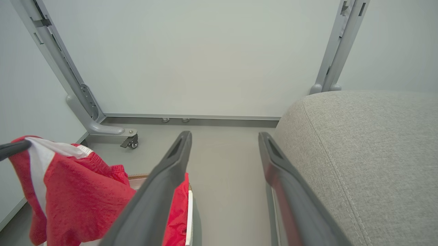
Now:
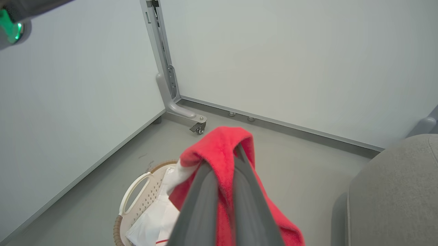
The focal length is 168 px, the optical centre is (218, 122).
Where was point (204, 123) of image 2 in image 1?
[135, 136]
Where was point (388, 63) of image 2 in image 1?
[273, 48]
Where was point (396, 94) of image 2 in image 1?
[286, 71]
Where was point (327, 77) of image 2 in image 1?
[233, 68]
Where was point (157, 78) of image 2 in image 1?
[67, 100]
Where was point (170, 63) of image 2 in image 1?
[82, 82]
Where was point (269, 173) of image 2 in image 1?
[208, 165]
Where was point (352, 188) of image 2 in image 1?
hidden
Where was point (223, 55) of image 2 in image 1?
[136, 64]
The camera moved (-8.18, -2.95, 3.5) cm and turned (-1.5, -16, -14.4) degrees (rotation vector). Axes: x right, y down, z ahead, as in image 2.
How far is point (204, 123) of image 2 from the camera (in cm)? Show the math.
In image 1: (135, 136)
Lens distortion: small
Without the rotation = (135, 136) rotated by (1.5, 16, 14.4) degrees = (187, 117)
Disparity in x = 187 − 204 = -17 px
Pixels from centre = 187 − 218 = -31 px
Depth = (focal length × move right − pixels from centre × move ahead) ÷ disparity = (168 × (-8.18) − (-31) × 3.5) ÷ (-17) = (-1374.24 − (-108.5)) ÷ (-17) = -1265.74 ÷ (-17) = 74.5 cm
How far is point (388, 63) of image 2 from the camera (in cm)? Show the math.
In image 1: (273, 48)
Lens distortion: too large to triangulate
Depth by eye ≈ 44.0 cm
